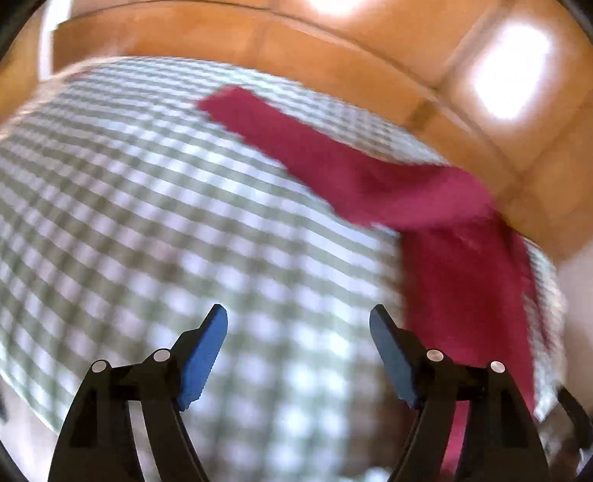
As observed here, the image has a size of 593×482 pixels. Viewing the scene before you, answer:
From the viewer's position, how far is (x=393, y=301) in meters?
0.226

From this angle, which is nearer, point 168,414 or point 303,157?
point 168,414

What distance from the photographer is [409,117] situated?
425 mm

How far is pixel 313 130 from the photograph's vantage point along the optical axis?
302 mm

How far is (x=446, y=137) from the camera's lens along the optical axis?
1.413 ft

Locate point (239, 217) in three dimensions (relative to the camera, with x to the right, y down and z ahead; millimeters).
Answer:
(-54, -23, 221)

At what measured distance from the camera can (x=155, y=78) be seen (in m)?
0.292

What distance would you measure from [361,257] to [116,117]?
1.217ft

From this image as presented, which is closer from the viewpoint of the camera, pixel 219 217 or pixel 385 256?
pixel 219 217

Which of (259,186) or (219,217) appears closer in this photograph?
(219,217)

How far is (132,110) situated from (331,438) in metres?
0.441

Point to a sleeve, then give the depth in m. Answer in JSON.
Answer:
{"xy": [300, 145], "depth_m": 0.282}

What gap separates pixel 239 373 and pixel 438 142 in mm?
578

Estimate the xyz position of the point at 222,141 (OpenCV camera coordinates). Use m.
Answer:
(-0.091, -0.123, 0.267)

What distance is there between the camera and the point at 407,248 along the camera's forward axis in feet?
0.877

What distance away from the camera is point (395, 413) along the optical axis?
0.533 feet

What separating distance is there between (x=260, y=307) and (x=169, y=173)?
16.6 centimetres

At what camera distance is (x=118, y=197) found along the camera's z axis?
17.9 centimetres
